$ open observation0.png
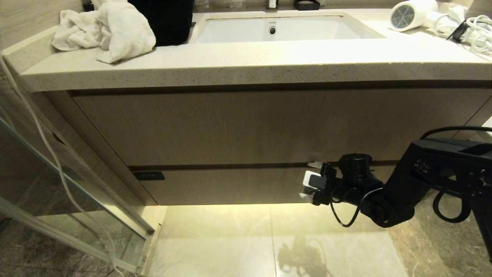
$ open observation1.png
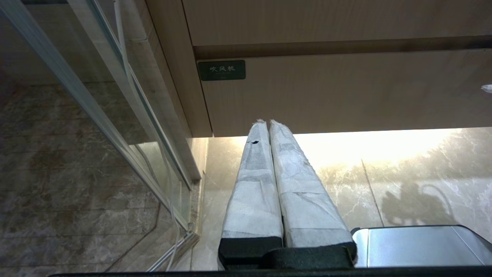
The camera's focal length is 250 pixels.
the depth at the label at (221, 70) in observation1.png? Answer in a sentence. That's 55.0 cm.
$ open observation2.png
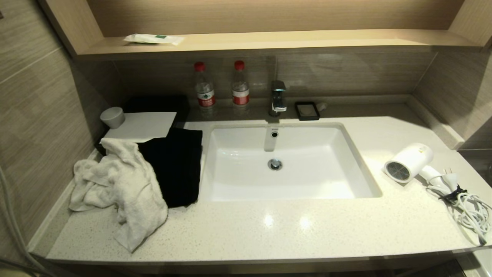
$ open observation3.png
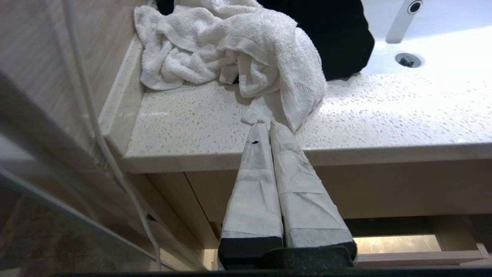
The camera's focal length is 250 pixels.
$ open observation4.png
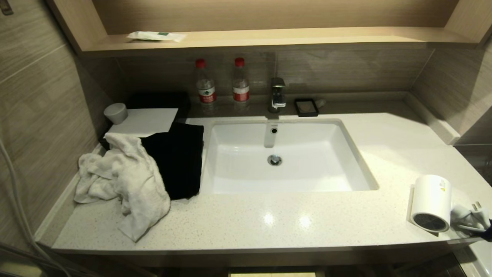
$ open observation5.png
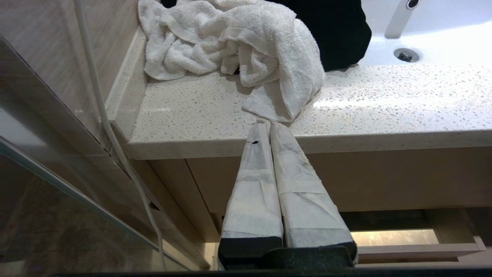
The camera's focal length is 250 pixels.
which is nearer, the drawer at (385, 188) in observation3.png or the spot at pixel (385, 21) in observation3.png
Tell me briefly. the drawer at (385, 188) in observation3.png
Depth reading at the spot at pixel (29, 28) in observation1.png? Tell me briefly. Somewhere near 23.0 cm.
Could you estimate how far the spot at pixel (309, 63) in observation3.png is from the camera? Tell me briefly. Approximately 29.6 cm.
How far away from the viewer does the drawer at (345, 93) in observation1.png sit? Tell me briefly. 61.5 cm, roughly.
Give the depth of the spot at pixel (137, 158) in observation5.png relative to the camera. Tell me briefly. Estimated at 33.5 cm.
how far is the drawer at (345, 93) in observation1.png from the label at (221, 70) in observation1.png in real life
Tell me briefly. Estimated: 31.1 cm.
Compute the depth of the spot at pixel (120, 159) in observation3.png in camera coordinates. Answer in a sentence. The spot at pixel (120, 159) in observation3.png sits about 29.8 cm away.
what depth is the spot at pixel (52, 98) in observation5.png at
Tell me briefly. About 21.4 cm.
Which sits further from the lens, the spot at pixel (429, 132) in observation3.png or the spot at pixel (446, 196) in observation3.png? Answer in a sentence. The spot at pixel (446, 196) in observation3.png is farther.
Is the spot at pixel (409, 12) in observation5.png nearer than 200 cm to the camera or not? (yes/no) yes
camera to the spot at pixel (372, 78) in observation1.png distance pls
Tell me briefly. 57.8 cm or so.
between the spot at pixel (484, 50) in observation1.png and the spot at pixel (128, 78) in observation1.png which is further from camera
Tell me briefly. The spot at pixel (484, 50) in observation1.png, I'd say.
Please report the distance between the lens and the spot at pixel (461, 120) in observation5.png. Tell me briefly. Maybe 31.7 cm.
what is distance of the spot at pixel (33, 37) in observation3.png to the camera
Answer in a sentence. That's 19.2 cm.
